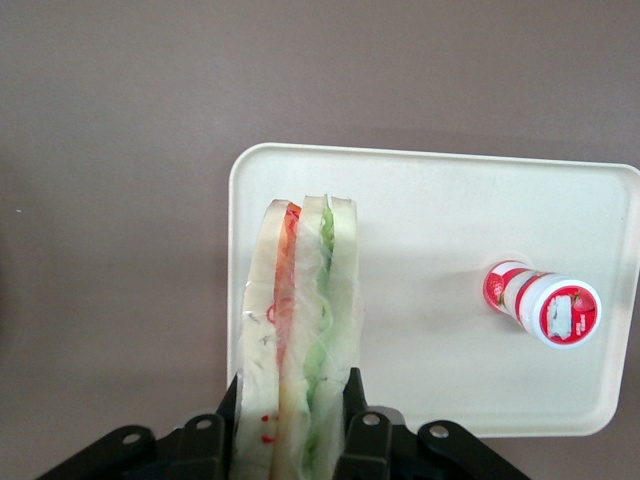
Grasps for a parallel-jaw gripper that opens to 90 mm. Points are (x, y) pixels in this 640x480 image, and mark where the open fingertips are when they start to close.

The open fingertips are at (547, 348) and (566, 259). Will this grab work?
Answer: Yes

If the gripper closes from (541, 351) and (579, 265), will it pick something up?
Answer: Yes

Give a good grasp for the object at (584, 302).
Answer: [[522, 344], [563, 261]]

